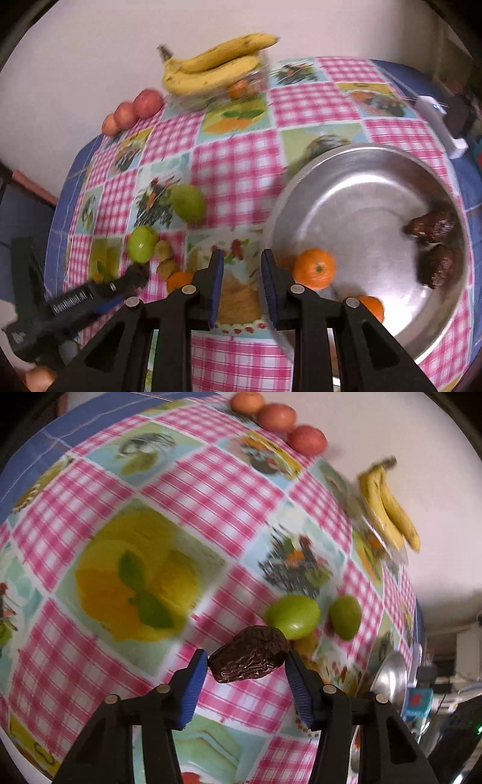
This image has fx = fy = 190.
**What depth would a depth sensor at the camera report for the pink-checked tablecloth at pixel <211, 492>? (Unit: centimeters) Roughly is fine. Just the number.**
17

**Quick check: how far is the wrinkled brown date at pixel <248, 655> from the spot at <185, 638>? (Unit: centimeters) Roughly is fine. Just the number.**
5

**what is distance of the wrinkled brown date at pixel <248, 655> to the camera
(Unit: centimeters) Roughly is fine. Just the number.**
12

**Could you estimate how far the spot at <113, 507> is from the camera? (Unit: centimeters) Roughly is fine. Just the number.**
12

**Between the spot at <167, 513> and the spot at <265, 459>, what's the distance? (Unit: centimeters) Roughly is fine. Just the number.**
17

